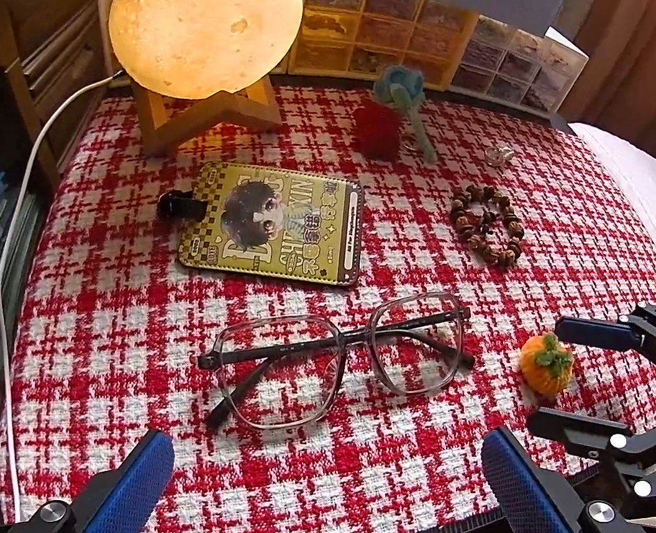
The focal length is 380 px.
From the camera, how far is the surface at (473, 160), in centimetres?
31.5
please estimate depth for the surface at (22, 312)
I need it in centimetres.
16.8
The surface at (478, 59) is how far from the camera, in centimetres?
36.7
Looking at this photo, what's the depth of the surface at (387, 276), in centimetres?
22.1
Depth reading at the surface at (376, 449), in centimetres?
16.1
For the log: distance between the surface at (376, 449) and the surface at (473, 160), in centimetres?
26.0
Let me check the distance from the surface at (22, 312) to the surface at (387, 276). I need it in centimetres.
21.9
